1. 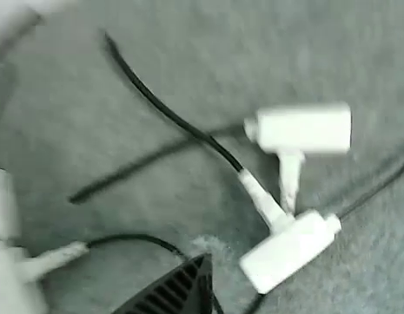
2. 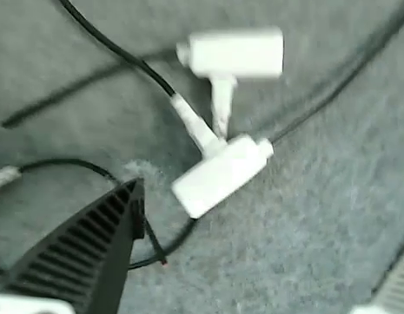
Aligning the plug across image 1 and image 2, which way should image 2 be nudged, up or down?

down

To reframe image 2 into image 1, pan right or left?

left

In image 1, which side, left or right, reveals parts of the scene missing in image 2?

left

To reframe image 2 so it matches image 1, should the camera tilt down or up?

up

